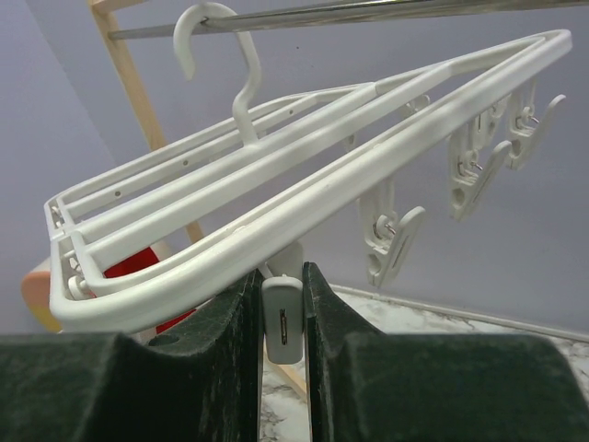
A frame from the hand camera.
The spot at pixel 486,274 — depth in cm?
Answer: 61 centimetres
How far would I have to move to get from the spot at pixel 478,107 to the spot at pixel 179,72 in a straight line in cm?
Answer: 59 centimetres
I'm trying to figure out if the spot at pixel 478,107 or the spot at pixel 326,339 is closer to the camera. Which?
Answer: The spot at pixel 326,339
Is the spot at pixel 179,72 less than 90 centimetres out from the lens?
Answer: Yep
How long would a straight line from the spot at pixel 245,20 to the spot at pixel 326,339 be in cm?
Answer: 23 centimetres
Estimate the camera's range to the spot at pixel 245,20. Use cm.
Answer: 23 centimetres
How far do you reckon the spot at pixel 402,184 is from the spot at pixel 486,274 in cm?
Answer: 22 centimetres
